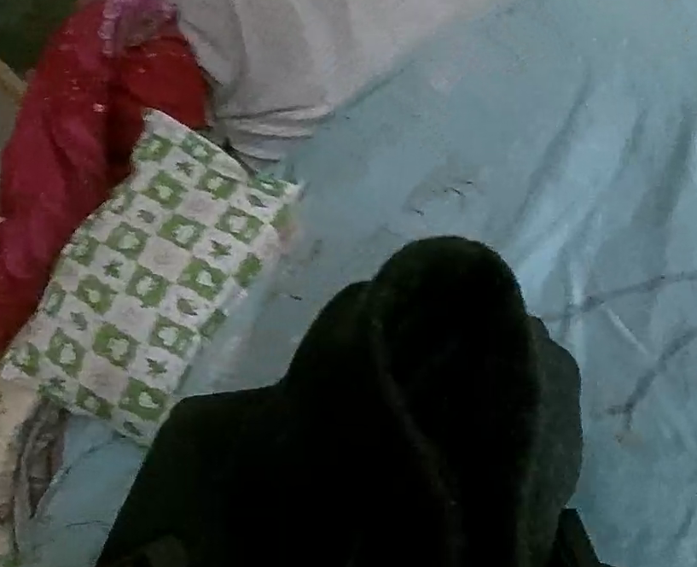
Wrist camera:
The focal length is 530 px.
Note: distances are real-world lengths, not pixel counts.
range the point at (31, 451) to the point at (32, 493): 0.050 meters
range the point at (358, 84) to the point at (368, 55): 0.043 meters
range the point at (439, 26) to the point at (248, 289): 0.322 meters
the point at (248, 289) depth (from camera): 0.541 meters
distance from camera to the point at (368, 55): 0.529 meters
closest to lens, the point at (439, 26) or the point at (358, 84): The point at (439, 26)
